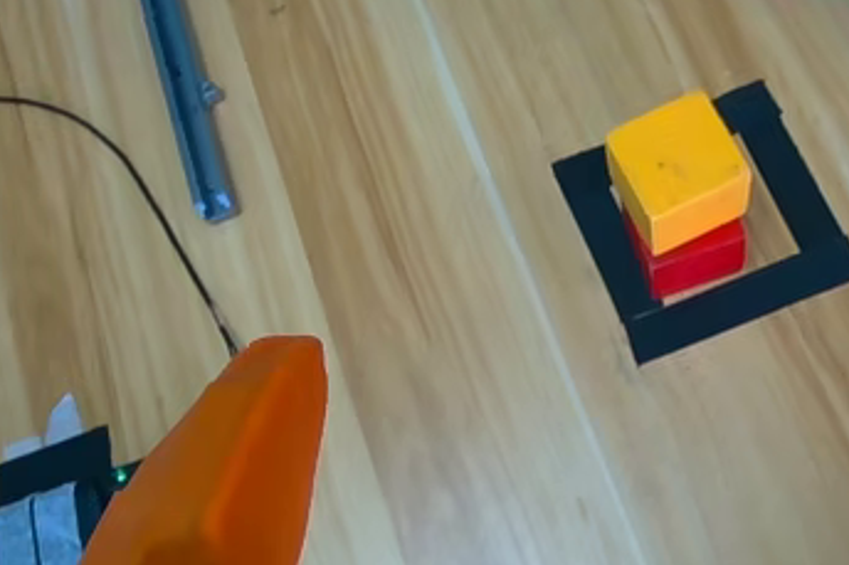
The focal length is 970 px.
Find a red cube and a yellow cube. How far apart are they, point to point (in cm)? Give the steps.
Red cube: at (709, 257), depth ≈ 38.8 cm
Yellow cube: at (677, 169), depth ≈ 34.2 cm
Offset in the image plane ≈ 3.4 cm
Depth offset = 38.8 - 34.2 = 4.6 cm
Straight-line distance = √(offset in the image plane² + depth offset²) = √(3.4² + 4.6²) = 5.7 cm
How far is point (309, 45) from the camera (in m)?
0.474
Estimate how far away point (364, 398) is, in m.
0.418
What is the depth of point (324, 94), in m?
0.464
